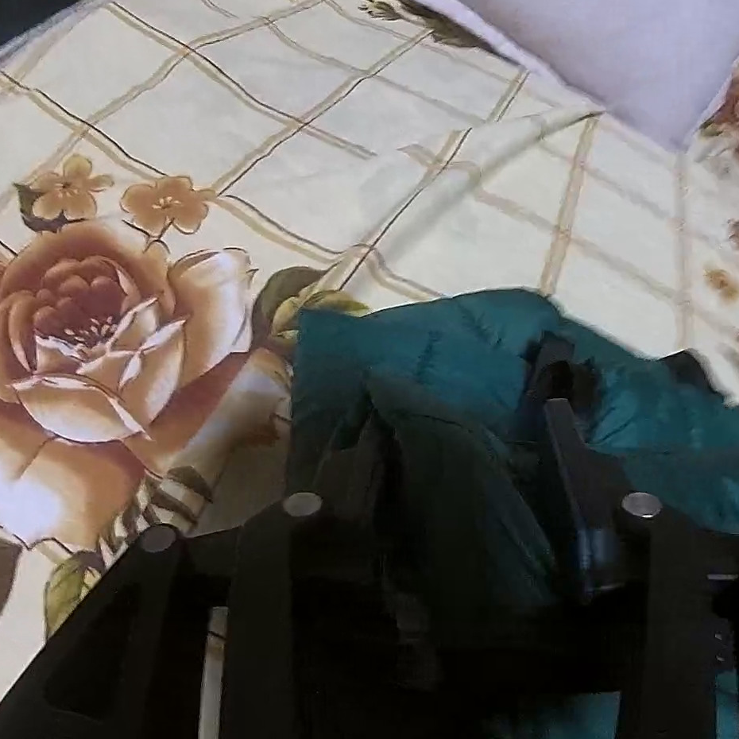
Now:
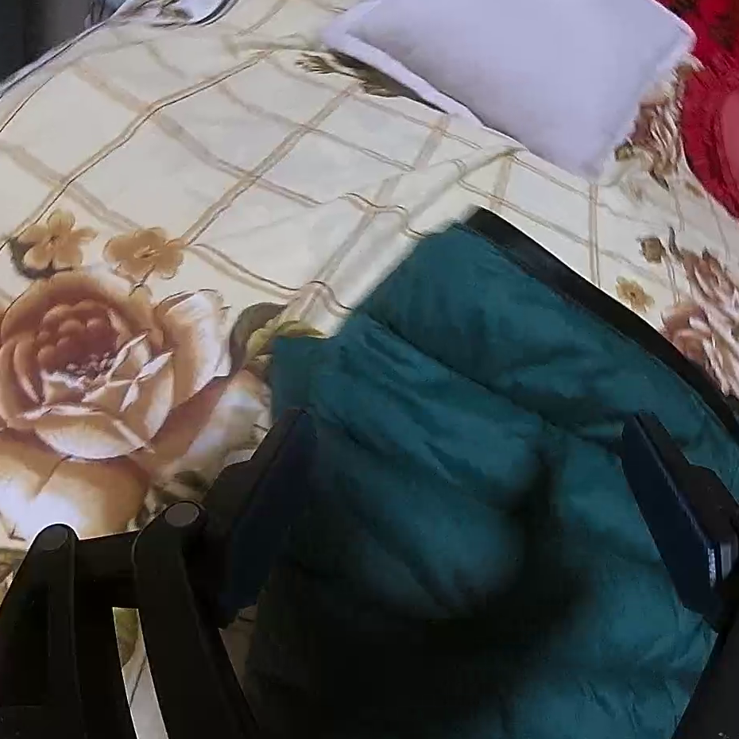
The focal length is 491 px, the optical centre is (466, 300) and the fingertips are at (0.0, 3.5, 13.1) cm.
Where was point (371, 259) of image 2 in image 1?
[432, 221]
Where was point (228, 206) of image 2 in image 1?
[269, 153]
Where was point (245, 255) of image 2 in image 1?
[283, 210]
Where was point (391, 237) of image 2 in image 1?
[458, 197]
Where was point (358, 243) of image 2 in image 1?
[418, 202]
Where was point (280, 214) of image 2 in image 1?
[328, 165]
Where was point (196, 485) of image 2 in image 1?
[192, 485]
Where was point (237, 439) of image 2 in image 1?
[249, 431]
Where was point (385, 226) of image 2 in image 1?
[452, 184]
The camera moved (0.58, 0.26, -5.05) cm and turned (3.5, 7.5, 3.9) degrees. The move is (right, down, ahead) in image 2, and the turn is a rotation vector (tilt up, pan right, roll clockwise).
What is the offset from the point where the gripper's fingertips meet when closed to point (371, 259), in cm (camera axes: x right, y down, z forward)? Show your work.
Same point in image 1: (432, 221)
Lens distortion: small
With the camera's turn undone = (432, 221) rotated by (-3.5, -7.5, -3.9) degrees = (363, 255)
Parallax in x = 363 − 371 = -8 px, too small to triangulate
Estimated depth ≈ 32.9 cm
Right of the camera = (x − centre x) × depth ÷ focal length = (371 − 466) × 32.9 ÷ 491 = -6.4 cm
Down from the camera = (y − centre y) × depth ÷ focal length = (259 − 300) × 32.9 ÷ 491 = -2.7 cm
From the fingertips = (right, down, depth) − fingertips = (-6.4, -2.7, 32.9) − (0.0, 3.5, 13.1) = (-6.4, -6.2, 19.8) cm
If I closed now, would that point be between the fingertips? no
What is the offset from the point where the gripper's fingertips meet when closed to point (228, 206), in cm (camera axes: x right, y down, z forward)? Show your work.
Same point in image 1: (269, 153)
Lens distortion: too large to triangulate
Estimated depth ≈ 31.4 cm
Right of the camera ≈ -16.9 cm
Down from the camera ≈ -6.7 cm
From the fingertips = (right, down, depth) − fingertips = (-16.9, -6.7, 31.4) − (0.0, 3.5, 13.1) = (-16.9, -10.2, 18.3) cm
If I closed now, would that point be between the fingertips? no
